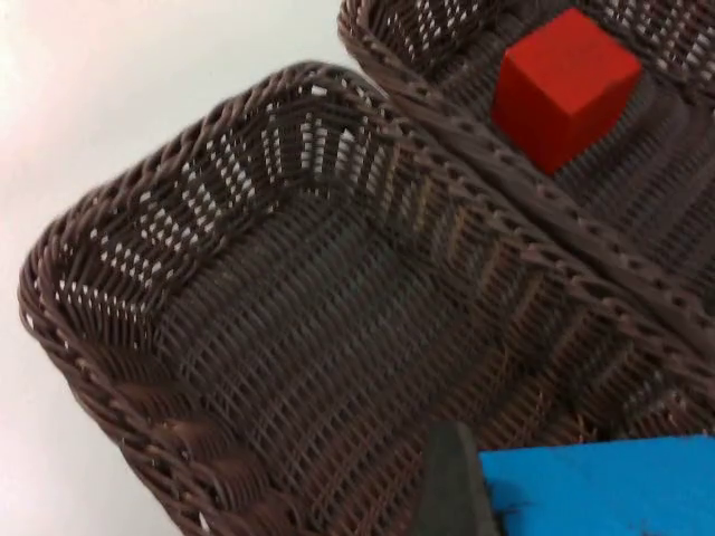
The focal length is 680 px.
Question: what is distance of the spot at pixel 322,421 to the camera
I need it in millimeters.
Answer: Roughly 317 millimeters from the viewpoint.

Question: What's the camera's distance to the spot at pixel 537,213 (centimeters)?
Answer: Somewhere near 30.4 centimeters.

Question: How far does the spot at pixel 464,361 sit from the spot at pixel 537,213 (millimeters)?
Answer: Best guess: 79 millimeters.

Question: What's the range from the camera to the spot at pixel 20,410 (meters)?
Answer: The spot at pixel 20,410 sits about 0.331 meters away.

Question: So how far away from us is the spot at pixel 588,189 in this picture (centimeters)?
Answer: About 36.8 centimeters from the camera.

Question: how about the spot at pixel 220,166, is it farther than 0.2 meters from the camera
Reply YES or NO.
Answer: YES

